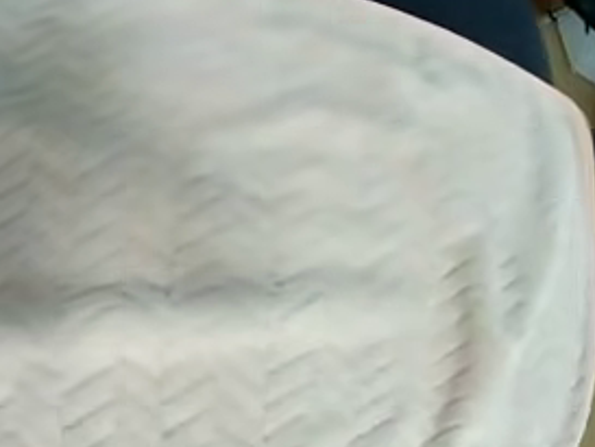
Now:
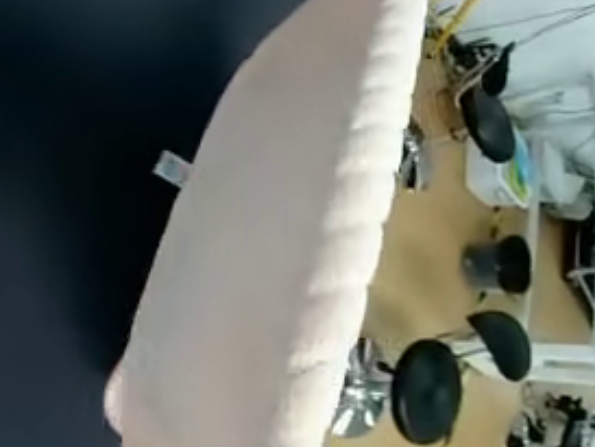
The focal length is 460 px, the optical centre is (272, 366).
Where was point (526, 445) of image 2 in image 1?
out of view
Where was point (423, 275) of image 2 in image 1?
hidden
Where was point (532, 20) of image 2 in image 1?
out of view
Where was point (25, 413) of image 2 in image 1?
out of view
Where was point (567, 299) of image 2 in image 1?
out of view
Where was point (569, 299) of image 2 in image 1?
out of view
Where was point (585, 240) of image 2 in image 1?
out of view
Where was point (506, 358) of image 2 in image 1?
out of view
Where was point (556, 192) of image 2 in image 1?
out of view
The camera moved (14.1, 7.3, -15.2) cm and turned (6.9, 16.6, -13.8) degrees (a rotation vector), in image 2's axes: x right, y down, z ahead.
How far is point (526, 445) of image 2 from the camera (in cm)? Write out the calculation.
In image 1: out of view, so can't triangulate
Estimated depth: about 224.3 cm
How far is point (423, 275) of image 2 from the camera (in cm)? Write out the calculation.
In image 1: hidden, so can't triangulate
Estimated depth: about 177.7 cm
